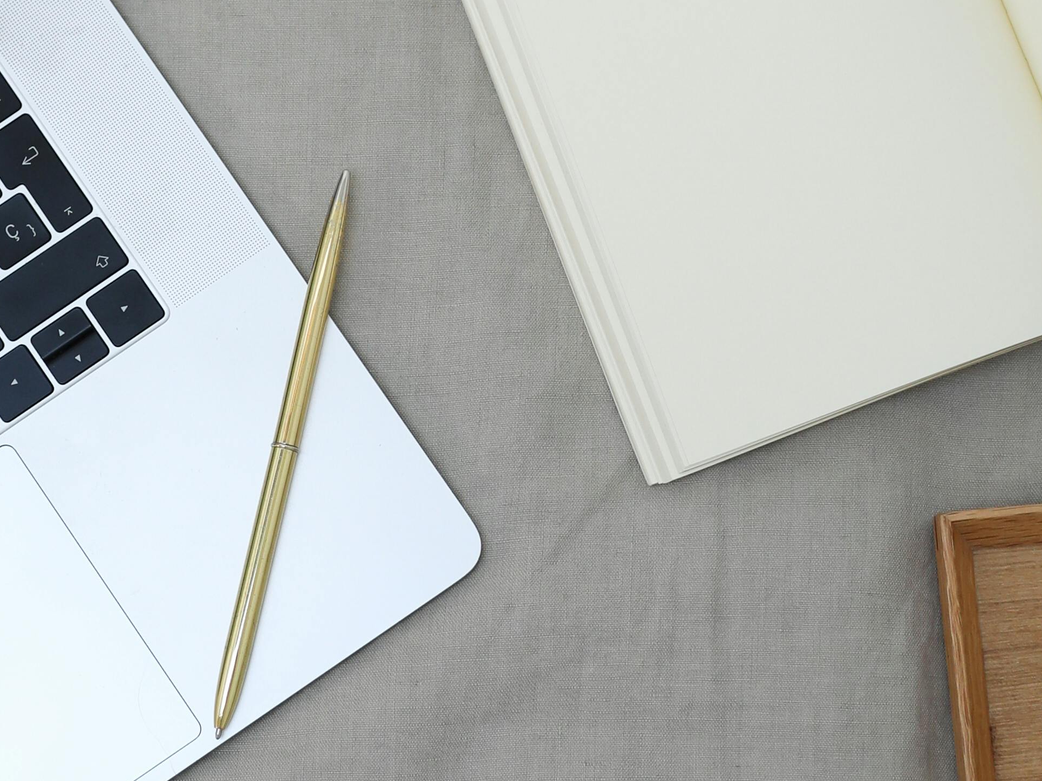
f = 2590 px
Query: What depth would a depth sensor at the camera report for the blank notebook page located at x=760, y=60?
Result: about 720 mm
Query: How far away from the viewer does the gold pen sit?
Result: about 722 mm
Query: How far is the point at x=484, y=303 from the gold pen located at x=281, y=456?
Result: about 73 mm
